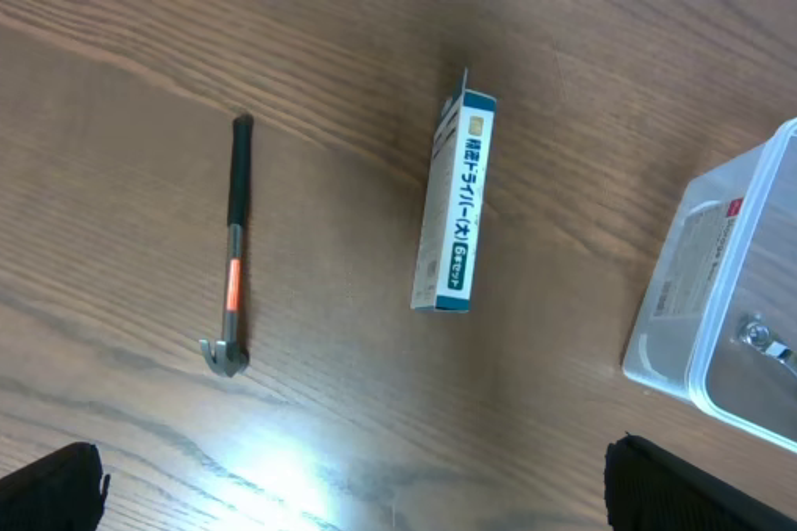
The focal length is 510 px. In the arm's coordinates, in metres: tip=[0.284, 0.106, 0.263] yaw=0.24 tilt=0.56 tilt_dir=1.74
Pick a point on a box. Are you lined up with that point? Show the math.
Box: pixel (462, 140)
Where the gripper would land: (338, 367)
Offset right in the picture: about 0.072 m
Offset up in the picture: about 0.141 m
Picture right, in the arm's axes = (cos(yaw), sin(yaw)) = (cos(0.24), sin(0.24)) = (0.971, 0.238)
Picture up, in the arm's axes = (-sin(yaw), cos(yaw)) = (-0.238, 0.971)
Move = offset right * picture right + offset up * picture up = 0.072 * (0.971, 0.238) + 0.141 * (-0.238, 0.971) = (0.036, 0.154) m
New position = tip + move = (0.284, 0.106) + (0.036, 0.154) = (0.320, 0.260) m
Distance to move = sqrt(0.036^2 + 0.154^2) = 0.158 m
Lined up (within 0.02 m)? 0.158 >= 0.02, so no
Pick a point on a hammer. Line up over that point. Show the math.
Hammer: pixel (224, 359)
Where the gripper would land: (338, 367)
Offset right in the picture: about -0.074 m
Offset up in the picture: about 0.007 m
Picture right, in the arm's axes = (cos(yaw), sin(yaw)) = (cos(0.24), sin(0.24)) = (0.971, 0.238)
Picture up, in the arm's axes = (-sin(yaw), cos(yaw)) = (-0.238, 0.971)
Move = offset right * picture right + offset up * picture up = -0.074 * (0.971, 0.238) + 0.007 * (-0.238, 0.971) = (-0.074, -0.011) m
New position = tip + move = (0.284, 0.106) + (-0.074, -0.011) = (0.210, 0.095) m
Distance to move = sqrt((-0.074)^2 + (-0.011)^2) = 0.075 m
Lined up before the move (within 0.02 m)? 0.075 >= 0.02, so no
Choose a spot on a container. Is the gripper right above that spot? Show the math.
Container: pixel (785, 226)
Where the gripper would land: (338, 367)
Offset right in the picture: about 0.342 m
Offset up in the picture: about 0.110 m
Picture right, in the arm's axes = (cos(yaw), sin(yaw)) = (cos(0.24), sin(0.24)) = (0.971, 0.238)
Picture up, in the arm's axes = (-sin(yaw), cos(yaw)) = (-0.238, 0.971)
Move = offset right * picture right + offset up * picture up = 0.342 * (0.971, 0.238) + 0.110 * (-0.238, 0.971) = (0.306, 0.188) m
New position = tip + move = (0.284, 0.106) + (0.306, 0.188) = (0.590, 0.294) m
Distance to move = sqrt(0.306^2 + 0.188^2) = 0.359 m
Lined up (within 0.02 m)? 0.359 >= 0.02, so no
